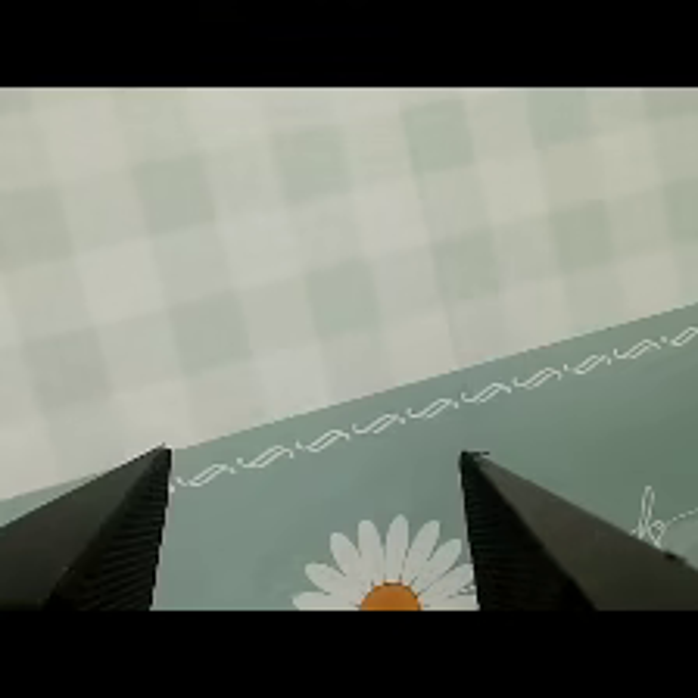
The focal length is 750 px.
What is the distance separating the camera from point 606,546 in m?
0.09

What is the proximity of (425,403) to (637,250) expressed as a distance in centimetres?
16.8

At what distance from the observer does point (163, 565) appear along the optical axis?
41.6 centimetres

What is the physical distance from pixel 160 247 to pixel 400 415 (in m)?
0.17

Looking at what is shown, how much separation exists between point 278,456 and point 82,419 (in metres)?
0.11

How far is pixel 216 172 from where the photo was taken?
1.340 ft

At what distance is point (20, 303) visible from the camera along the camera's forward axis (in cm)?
39.1

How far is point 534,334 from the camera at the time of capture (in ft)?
1.50

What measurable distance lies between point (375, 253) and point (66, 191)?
171 millimetres

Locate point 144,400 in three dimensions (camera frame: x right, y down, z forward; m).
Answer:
(-0.098, 0.022, 0.409)

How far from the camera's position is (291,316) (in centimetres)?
42.3

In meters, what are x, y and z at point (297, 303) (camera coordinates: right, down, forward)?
(-0.015, -0.032, 0.424)

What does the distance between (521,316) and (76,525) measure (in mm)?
394

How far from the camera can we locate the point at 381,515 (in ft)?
1.45

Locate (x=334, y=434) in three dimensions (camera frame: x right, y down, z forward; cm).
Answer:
(0.6, 4.3, 43.3)

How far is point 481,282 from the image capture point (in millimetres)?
448

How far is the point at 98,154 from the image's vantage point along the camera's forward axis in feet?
1.29

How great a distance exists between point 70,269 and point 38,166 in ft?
0.18
